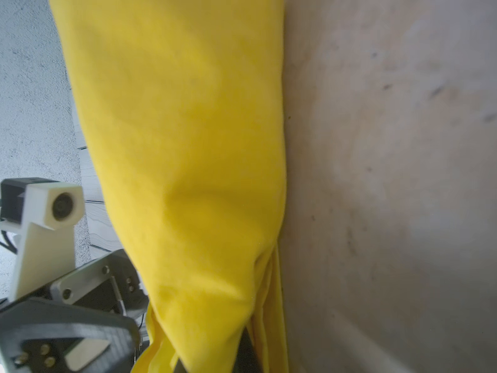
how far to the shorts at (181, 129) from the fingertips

Roughly 0.079 m.

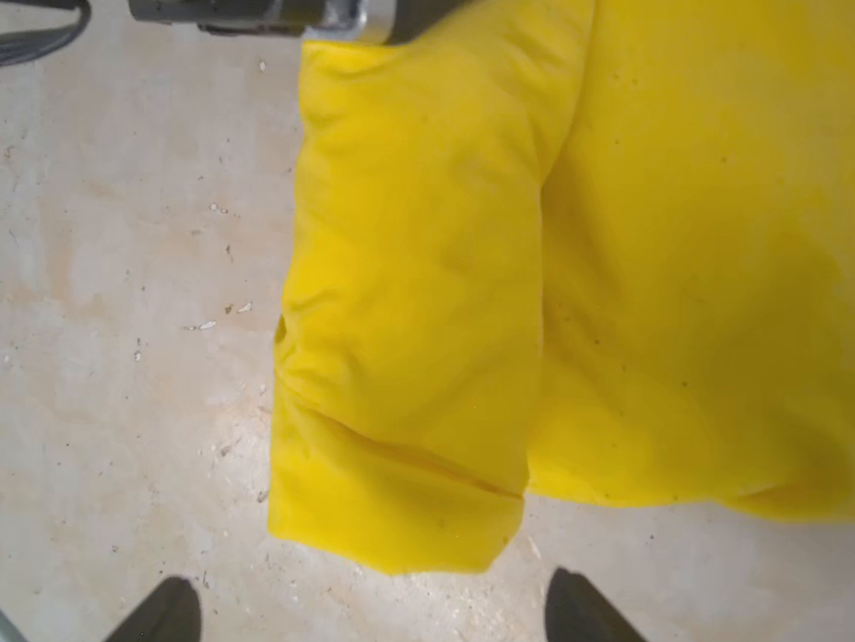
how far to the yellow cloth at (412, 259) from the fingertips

Roughly 0.073 m.

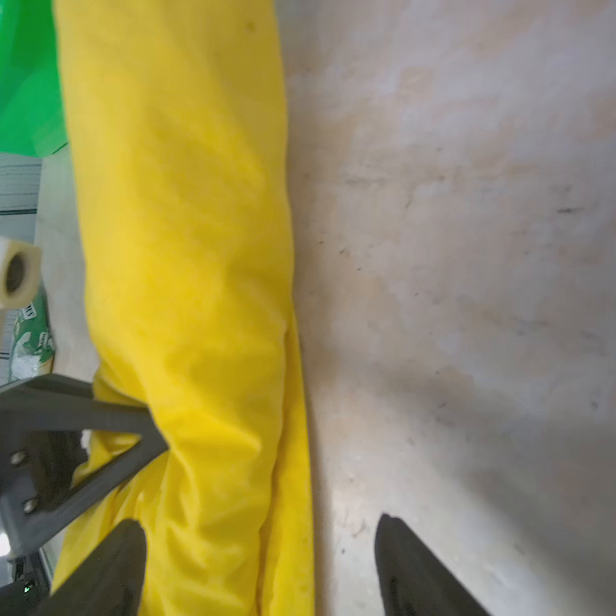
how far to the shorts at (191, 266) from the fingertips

Roughly 0.077 m.

